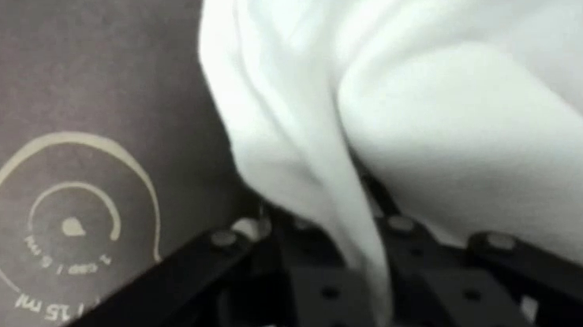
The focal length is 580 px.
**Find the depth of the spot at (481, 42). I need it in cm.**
15.4 centimetres

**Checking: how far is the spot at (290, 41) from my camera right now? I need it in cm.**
14.1 centimetres

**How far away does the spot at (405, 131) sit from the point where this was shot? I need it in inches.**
5.9 inches

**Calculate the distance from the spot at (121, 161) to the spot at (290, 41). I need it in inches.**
2.7 inches

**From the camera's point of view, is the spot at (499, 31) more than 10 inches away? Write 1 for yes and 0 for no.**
0

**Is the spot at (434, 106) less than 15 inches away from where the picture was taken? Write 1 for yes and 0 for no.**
1

